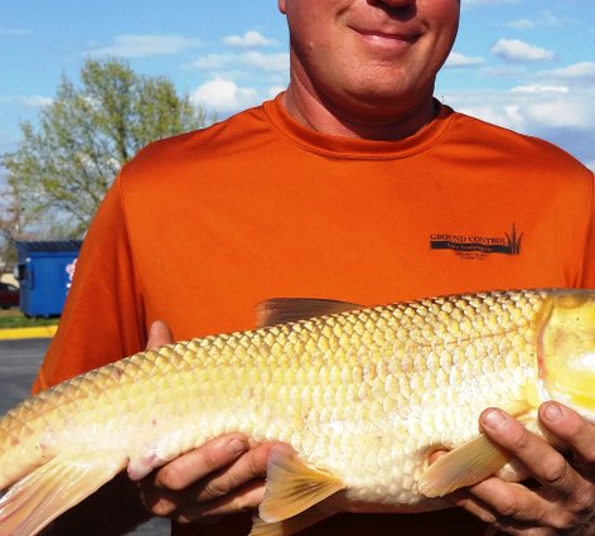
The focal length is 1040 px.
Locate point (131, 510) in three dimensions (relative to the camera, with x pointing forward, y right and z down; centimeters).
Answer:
(254, -40, 59)

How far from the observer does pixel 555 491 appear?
2087 millimetres

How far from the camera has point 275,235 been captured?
2.45 metres

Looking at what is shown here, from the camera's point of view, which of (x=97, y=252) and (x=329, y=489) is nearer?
(x=329, y=489)

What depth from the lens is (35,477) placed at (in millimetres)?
2318

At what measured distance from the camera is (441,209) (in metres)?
2.47

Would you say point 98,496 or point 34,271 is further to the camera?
point 34,271

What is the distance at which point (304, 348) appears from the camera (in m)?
2.29

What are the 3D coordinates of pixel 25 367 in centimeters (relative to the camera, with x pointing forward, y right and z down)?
(1797, -469, 172)

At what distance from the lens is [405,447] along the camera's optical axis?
2.20m

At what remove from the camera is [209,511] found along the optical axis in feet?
7.25

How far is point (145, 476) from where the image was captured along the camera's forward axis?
226 centimetres

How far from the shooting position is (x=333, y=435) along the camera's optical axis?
2236 millimetres

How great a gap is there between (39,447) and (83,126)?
153 ft

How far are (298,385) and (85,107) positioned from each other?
154ft

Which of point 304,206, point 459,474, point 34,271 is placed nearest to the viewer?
point 459,474

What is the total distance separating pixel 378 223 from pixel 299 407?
48cm

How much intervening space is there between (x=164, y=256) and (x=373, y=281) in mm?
498

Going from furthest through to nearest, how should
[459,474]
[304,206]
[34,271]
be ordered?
[34,271] → [304,206] → [459,474]

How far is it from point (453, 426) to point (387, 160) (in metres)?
0.70

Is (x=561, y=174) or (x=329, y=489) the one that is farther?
(x=561, y=174)

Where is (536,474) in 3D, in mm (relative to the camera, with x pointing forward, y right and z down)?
(2053, 470, 406)

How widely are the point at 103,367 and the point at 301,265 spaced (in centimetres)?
51
